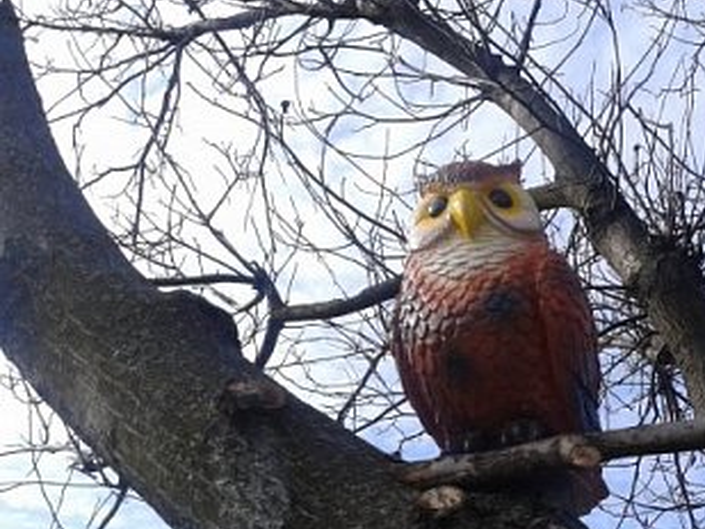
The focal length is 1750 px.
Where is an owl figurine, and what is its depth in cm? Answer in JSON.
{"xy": [493, 324], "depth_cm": 210.6}
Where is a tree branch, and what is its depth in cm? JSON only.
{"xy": [612, 445], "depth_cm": 189.3}
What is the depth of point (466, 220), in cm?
217.5
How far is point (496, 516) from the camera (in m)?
1.906
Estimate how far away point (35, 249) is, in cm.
218.0
